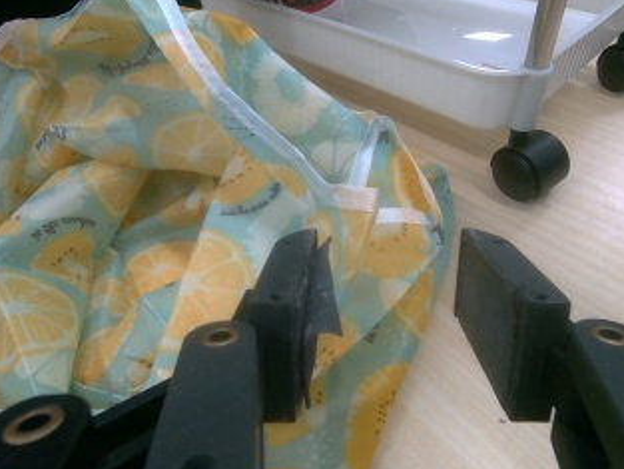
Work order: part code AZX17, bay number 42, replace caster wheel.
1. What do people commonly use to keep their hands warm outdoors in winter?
Gloves or mittens
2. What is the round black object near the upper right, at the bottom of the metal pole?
It is a black caster wheel.
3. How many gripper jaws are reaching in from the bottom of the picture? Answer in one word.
Two
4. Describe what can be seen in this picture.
A black robotic gripper is open beside a crumpled teal fabric item with a yellow citrus print, with a white wheeled rack or cart behind it on a light wood-look surface.
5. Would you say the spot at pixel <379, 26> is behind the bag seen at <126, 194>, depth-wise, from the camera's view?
Yes
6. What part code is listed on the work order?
The part code is AZX17.
